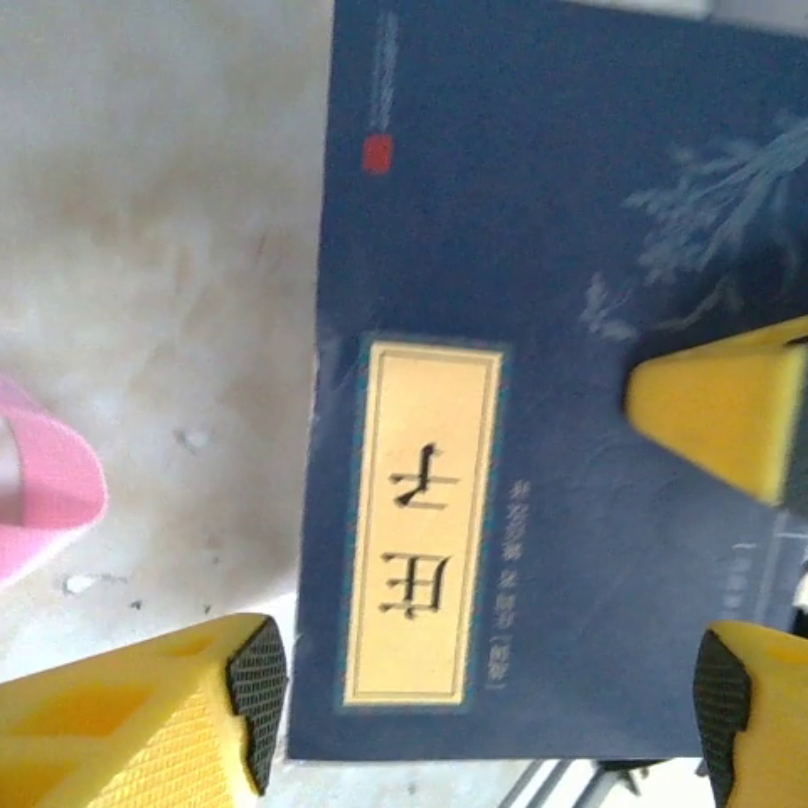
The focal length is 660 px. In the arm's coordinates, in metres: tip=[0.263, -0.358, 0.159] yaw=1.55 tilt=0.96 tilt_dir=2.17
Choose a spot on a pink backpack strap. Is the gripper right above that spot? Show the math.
Pink backpack strap: at (31, 489)
Spot straight below the gripper: (115, 534)
Error right in the image: about -0.022 m
Error up in the image: about 0.016 m
Image right, in the arm's axes = (cos(yaw), sin(yaw)) = (cos(1.55), sin(1.55)) = (0.021, 1.000)
Image up, in the arm's axes = (-sin(yaw), cos(yaw)) = (-1.000, 0.021)
Move = error right * image right + error up * image up = -0.022 * (0.021, 1.000) + 0.016 * (-1.000, 0.021) = (-0.016, -0.022) m
Target = tip + move = (0.263, -0.358) + (-0.016, -0.022) = (0.247, -0.380) m
Distance to move = sqrt((-0.016)^2 + (-0.022)^2) = 0.027 m
Lined up (within 0.02 m)? 0.027 >= 0.02, so no
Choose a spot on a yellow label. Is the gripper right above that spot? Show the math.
Yellow label: at (421, 519)
Spot straight below the gripper: (115, 534)
Error right in the image: about 0.037 m
Error up in the image: about 0.010 m
Image right, in the arm's axes = (cos(yaw), sin(yaw)) = (cos(1.55), sin(1.55)) = (0.021, 1.000)
Image up, in the arm's axes = (-sin(yaw), cos(yaw)) = (-1.000, 0.021)
Move = error right * image right + error up * image up = 0.037 * (0.021, 1.000) + 0.010 * (-1.000, 0.021) = (-0.009, 0.037) m
Target = tip + move = (0.263, -0.358) + (-0.009, 0.037) = (0.254, -0.321) m
Distance to move = sqrt((-0.009)^2 + 0.037^2) = 0.038 m
Lined up (within 0.02 m)? 0.038 >= 0.02, so no
